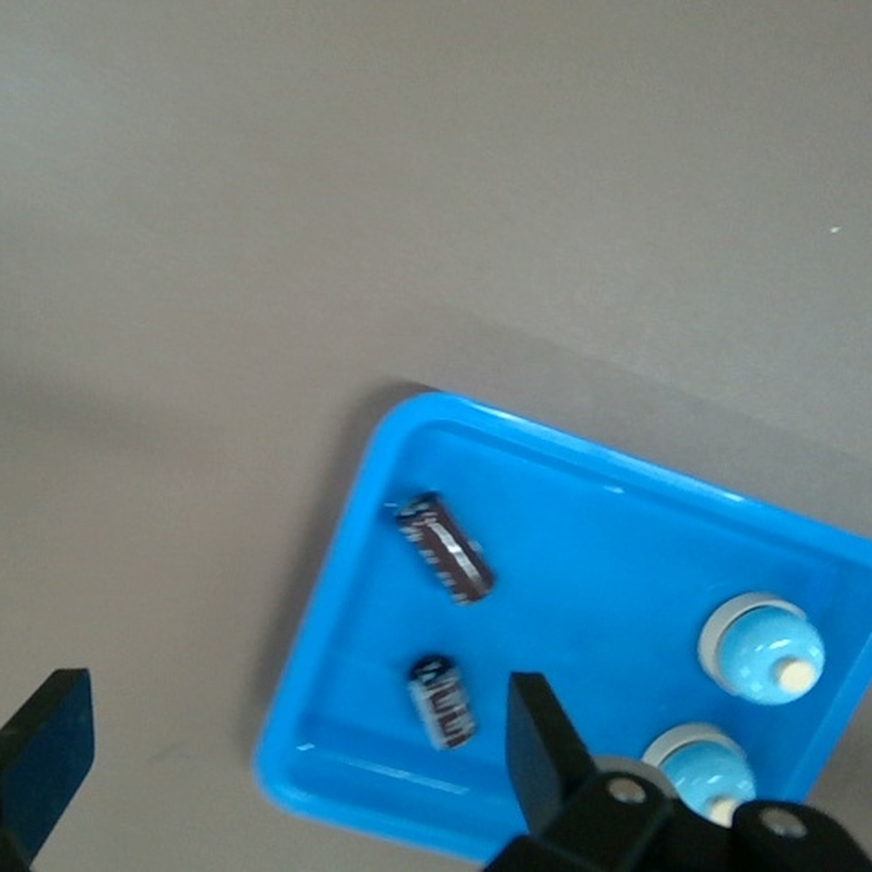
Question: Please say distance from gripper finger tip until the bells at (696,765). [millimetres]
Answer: It measures 354 mm.

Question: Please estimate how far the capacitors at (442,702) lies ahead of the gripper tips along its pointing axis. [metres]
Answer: That'd be 0.228 m.

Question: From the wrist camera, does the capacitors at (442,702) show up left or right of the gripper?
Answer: My answer: right.

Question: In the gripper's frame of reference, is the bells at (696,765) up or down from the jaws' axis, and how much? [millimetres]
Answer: In the gripper's own frame, the vertical correction needed to align with the bells at (696,765) is 149 mm down.

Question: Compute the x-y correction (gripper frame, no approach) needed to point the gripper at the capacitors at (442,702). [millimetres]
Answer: Go 66 mm to the right and 106 mm down.

